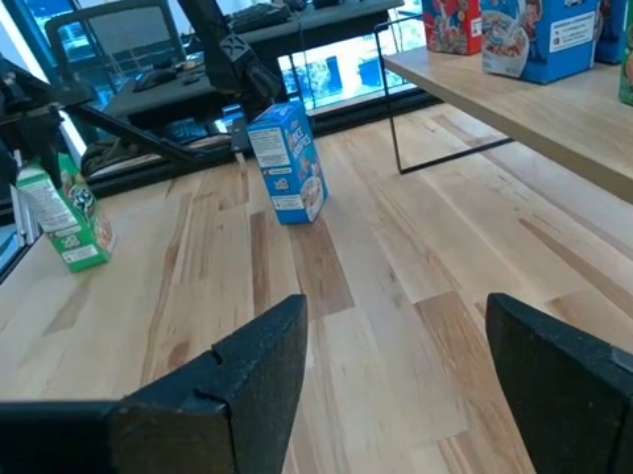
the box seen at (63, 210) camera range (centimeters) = 51
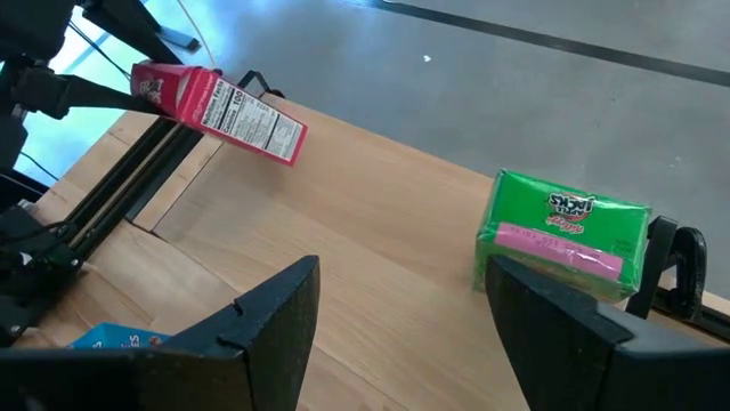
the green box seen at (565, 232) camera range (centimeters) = 17
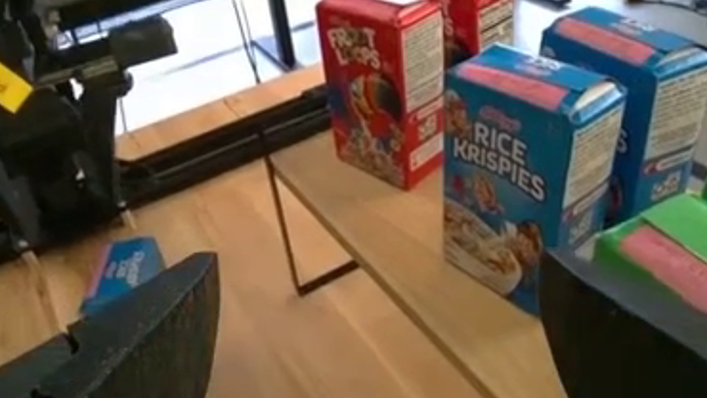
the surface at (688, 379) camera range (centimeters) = 7
